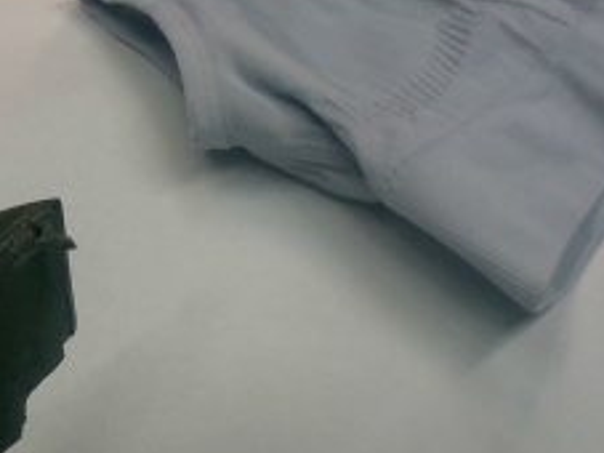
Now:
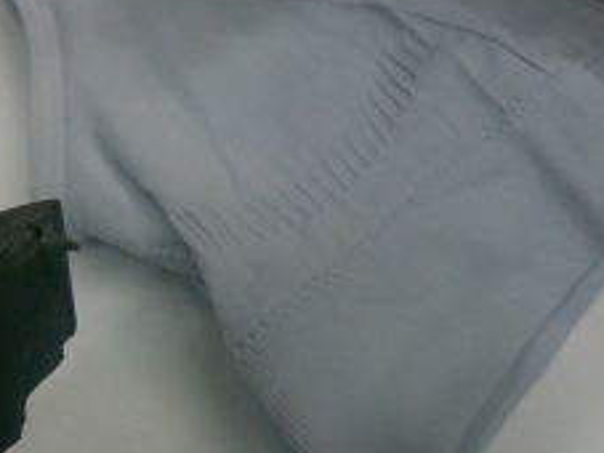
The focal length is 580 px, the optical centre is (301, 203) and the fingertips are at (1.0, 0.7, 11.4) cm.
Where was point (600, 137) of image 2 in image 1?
out of view
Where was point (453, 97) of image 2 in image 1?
[500, 44]
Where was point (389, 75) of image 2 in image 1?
[447, 33]
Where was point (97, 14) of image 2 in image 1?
[213, 2]
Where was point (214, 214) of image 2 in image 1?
[345, 103]
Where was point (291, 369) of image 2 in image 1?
[430, 189]
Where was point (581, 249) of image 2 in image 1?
out of view
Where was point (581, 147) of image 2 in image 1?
out of view
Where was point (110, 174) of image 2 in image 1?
[252, 89]
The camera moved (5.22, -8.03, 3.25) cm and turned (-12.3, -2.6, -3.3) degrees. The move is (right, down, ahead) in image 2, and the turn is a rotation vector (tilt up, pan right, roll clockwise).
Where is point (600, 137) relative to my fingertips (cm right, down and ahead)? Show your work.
Same point in image 1: out of view, so can't triangulate
Estimated depth ≈ 19.3 cm
Right of the camera = (x − centre x) × depth / focal length = (600 − 301) × 19.3 / 580 = 9.9 cm
Down from the camera = (y − centre y) × depth / focal length = (137 − 203) × 19.3 / 580 = -2.2 cm
Offset = (right, down, depth) − fingertips = (9.9, -2.2, 19.3) − (1.0, 0.7, 11.4) = (8.9, -2.9, 7.9) cm
Between the fingers? no
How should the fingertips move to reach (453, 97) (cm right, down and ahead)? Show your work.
Same point in image 1: (500, 44)
Lens distortion: small
Corrected for the turn = (500, 44) rotated by (12.3, 2.6, 3.3) degrees = (563, -91)
Parallax in y = -91 − 97 = -188 px
Pixels from centre = -91 − 203 = -294 px
Depth = (focal length × move down − pixels from centre × move ahead) / parallax = (580 × (-8.03) − (-294) × 3.25) / (-188) = (-4657.4 − (-955.5)) / (-188) = -3701.9 / (-188) = 19.7 cm
Right of the camera = (x − centre x) × depth / focal length = (453 − 301) × 19.7 / 580 = 5.2 cm
Down from the camera = (y − centre y) × depth / focal length = (97 − 203) × 19.7 / 580 = -3.6 cm
Offset = (right, down, depth) − fingertips = (5.2, -3.6, 19.7) − (1.0, 0.7, 11.4) = (4.2, -4.3, 8.3) cm
Between the fingers? no
